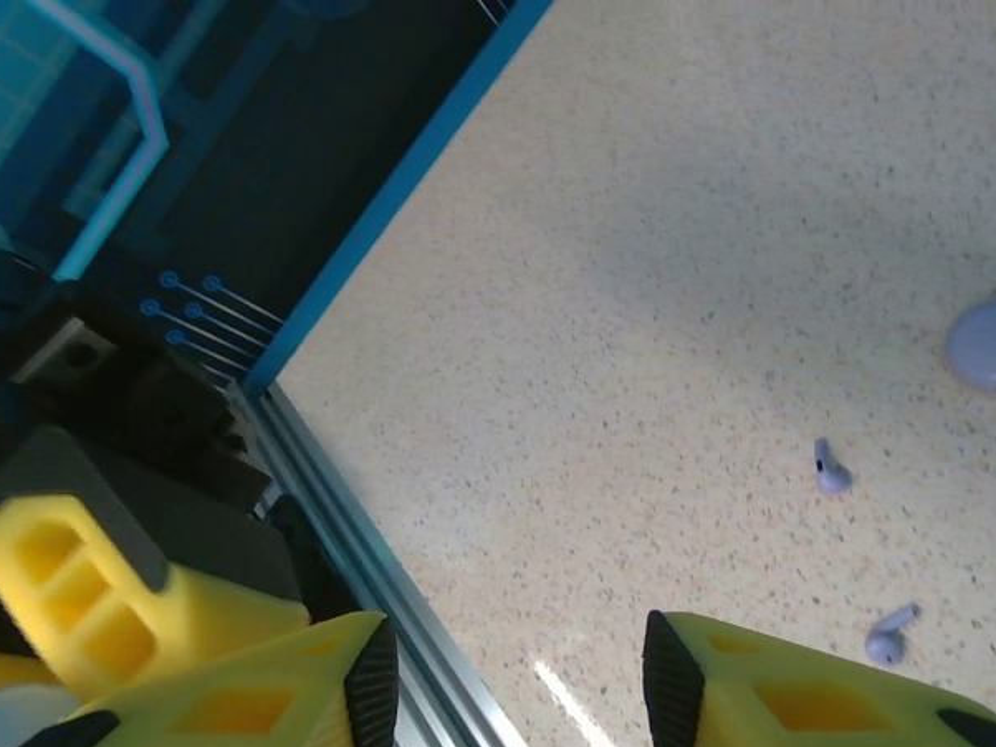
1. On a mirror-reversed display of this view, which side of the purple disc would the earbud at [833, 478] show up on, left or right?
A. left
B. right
B.
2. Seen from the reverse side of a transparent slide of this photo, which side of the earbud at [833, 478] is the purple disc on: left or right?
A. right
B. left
B.
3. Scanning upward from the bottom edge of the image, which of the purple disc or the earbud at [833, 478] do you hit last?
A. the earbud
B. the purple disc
B.
